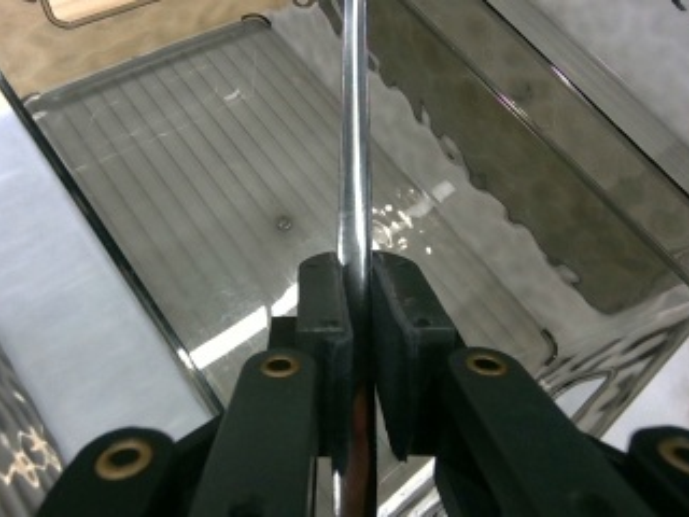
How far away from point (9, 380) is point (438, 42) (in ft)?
0.691

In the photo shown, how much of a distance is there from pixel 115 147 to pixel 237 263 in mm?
86

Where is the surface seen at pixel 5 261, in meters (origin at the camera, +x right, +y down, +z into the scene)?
(-0.145, 0.001, 0.190)

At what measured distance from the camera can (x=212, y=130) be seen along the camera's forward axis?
0.239 meters

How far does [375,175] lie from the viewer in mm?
249

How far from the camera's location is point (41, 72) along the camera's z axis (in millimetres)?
216

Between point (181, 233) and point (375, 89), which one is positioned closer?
point (181, 233)

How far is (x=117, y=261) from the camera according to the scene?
197 mm

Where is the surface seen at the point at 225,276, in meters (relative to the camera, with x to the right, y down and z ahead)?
(-0.054, 0.008, 0.208)

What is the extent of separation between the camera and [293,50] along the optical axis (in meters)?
0.273

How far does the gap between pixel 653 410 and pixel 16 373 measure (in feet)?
0.926

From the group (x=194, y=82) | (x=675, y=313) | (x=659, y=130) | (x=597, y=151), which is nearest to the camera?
(x=675, y=313)

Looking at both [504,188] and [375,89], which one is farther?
[375,89]

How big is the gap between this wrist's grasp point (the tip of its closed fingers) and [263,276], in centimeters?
10.6

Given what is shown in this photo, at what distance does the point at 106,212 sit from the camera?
207 millimetres

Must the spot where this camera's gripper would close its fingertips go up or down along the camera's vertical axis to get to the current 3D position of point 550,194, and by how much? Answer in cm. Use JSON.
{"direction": "up", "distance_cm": 3.3}

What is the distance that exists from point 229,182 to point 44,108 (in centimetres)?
9.8

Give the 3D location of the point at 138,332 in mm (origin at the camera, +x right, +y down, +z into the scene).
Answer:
(-86, 31, 191)

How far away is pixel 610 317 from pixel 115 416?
0.669 ft

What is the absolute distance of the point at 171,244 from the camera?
0.682ft

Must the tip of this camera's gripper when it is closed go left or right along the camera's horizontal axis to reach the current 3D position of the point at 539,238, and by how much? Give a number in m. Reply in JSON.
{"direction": "right", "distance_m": 0.081}

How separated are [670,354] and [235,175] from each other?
190 millimetres

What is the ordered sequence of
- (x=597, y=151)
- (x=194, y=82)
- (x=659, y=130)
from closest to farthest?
(x=597, y=151) < (x=194, y=82) < (x=659, y=130)

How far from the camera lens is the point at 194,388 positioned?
18.7 centimetres

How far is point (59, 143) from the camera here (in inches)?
8.48

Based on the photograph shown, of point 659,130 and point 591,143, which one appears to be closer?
point 591,143

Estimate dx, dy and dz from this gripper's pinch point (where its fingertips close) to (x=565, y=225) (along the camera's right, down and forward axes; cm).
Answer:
(8.6, -2.1, 7.9)
